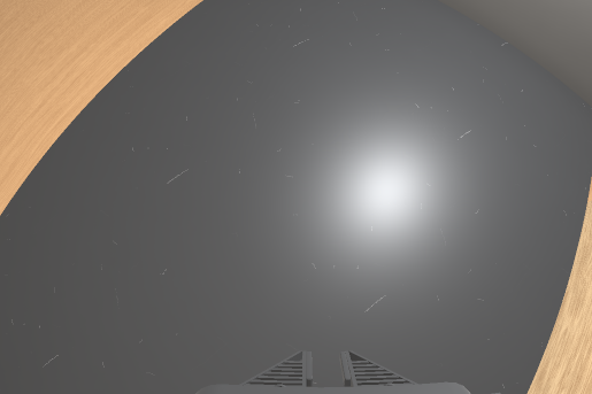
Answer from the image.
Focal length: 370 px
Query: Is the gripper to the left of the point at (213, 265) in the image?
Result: no
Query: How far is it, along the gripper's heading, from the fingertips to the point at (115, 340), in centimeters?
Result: 26.3 cm
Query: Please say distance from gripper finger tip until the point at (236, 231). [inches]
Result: 14.3 in
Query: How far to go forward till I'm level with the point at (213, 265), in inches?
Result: 12.7 in
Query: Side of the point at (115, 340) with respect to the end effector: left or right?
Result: left
